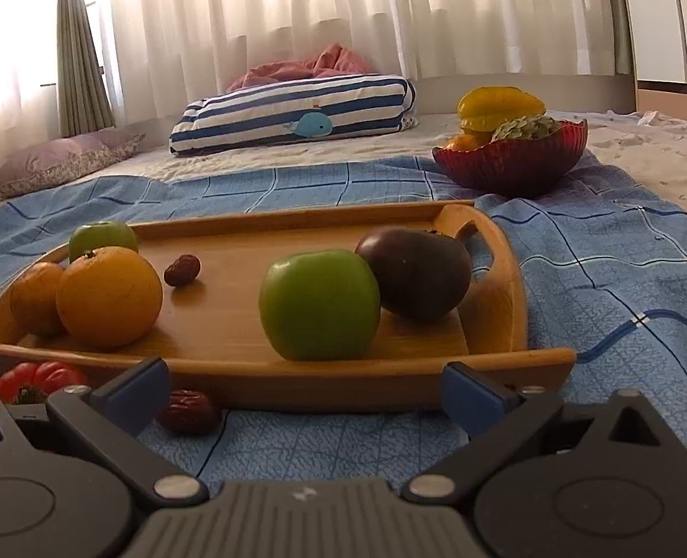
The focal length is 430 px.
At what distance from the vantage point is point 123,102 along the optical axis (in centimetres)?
163.3

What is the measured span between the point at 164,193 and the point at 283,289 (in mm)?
534

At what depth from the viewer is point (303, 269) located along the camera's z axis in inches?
7.45

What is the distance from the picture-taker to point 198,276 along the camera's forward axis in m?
0.33

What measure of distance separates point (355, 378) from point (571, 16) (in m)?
1.78

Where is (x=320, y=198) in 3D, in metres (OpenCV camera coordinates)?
(-0.028, -0.099, 0.531)

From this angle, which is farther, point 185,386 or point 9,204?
point 9,204

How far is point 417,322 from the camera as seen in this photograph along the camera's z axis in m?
0.24

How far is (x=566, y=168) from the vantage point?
0.47 meters

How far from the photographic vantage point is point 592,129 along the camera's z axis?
885 millimetres

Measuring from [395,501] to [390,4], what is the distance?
170.8cm

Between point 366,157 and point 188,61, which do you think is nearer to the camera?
point 366,157

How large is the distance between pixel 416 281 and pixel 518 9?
1638 mm

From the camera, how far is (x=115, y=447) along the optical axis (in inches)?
2.50

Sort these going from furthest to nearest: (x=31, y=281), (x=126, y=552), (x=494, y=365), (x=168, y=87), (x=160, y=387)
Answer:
(x=168, y=87) > (x=31, y=281) > (x=494, y=365) > (x=160, y=387) > (x=126, y=552)

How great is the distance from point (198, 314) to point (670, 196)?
518 millimetres

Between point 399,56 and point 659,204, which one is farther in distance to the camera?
point 399,56

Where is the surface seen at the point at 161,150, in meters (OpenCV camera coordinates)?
(-0.693, -0.489, 1.521)

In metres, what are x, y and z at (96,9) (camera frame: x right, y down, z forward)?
(-1.073, -1.192, 1.435)

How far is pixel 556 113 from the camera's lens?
126.0cm

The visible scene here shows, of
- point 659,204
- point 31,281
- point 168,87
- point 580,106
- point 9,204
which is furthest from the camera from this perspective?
point 168,87

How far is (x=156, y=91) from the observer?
5.297 feet

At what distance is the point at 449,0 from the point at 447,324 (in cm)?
160.6
